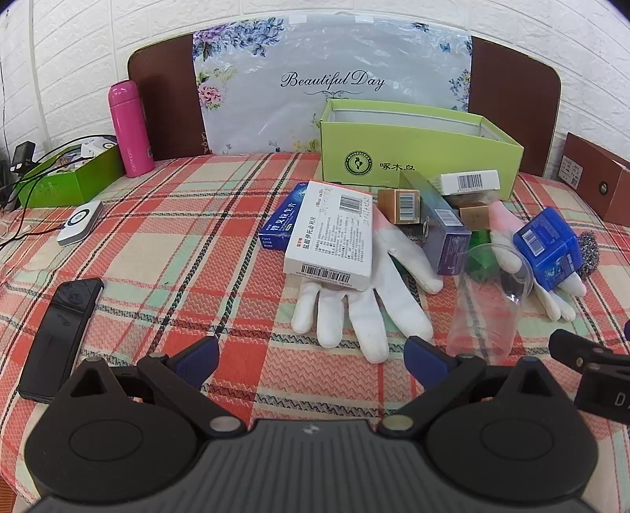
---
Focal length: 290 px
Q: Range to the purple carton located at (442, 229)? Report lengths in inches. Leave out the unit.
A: 7.9
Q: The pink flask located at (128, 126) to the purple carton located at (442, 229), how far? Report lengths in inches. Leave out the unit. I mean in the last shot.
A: 21.7
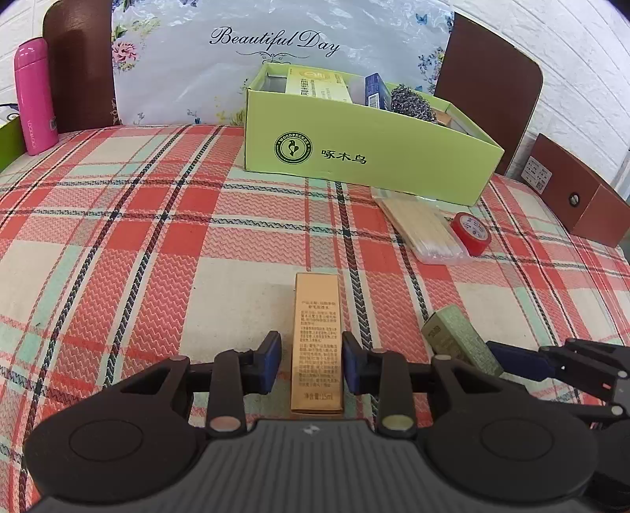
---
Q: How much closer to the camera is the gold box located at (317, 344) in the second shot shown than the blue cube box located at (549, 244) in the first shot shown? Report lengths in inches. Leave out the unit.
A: 2.7
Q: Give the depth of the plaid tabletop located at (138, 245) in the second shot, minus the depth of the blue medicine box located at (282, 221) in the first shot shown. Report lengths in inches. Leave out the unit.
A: -3.6
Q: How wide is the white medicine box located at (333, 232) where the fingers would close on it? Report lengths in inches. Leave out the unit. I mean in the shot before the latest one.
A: 2.6
